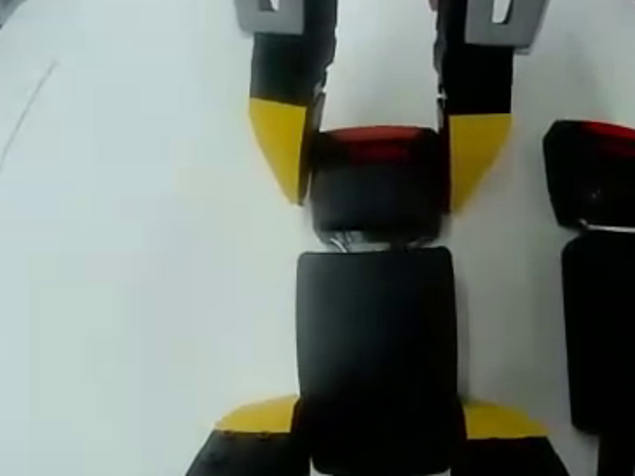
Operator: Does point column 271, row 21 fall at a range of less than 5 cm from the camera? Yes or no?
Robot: No
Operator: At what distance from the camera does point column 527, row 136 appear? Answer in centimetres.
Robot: 14.8 cm
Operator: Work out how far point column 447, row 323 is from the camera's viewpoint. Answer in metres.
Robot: 0.098 m
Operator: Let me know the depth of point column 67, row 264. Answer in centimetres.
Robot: 17.4 cm
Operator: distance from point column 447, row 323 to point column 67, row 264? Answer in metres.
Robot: 0.194 m
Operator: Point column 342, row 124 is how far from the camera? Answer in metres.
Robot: 0.167 m
